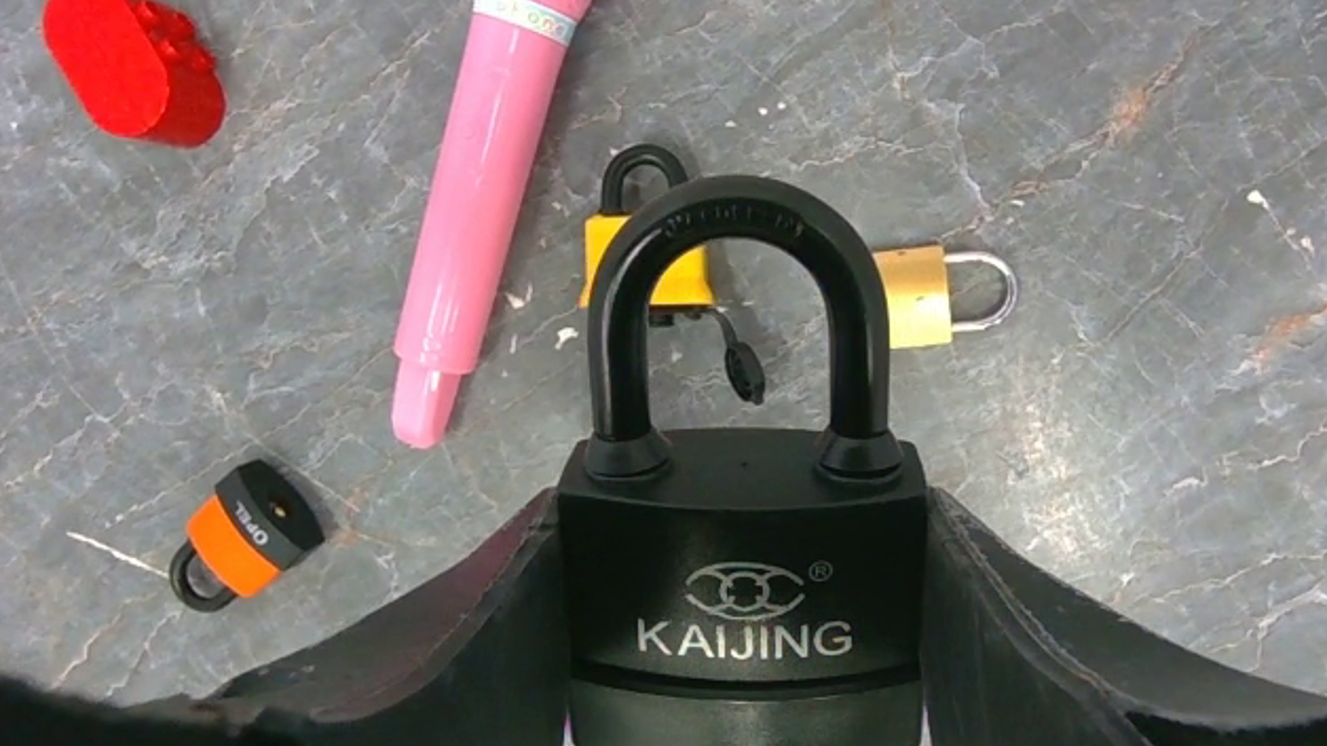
Prompt: To get the black padlock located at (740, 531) over to the rounded red plastic block located at (138, 66), would it have to go right or left in the image?
Response: left

Prompt: Move the orange-and-black lock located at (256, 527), not the camera: which way, horizontally, gets it centred in the image?
Response: right

Prompt: The orange-and-black lock doesn't move, so does the black padlock have to travel farther from the camera or closer to the camera to get to it?
Response: farther

Prompt: Destination is the black padlock. Moving the rounded red plastic block located at (138, 66) there: closer to the camera or farther from the camera?
Response: closer

Prompt: Given the orange-and-black lock, is the rounded red plastic block located at (138, 66) down or up from it in the picture?
Response: up

Prompt: Which direction on screen, down or up, brings the rounded red plastic block located at (138, 66) to the black padlock?
Response: down

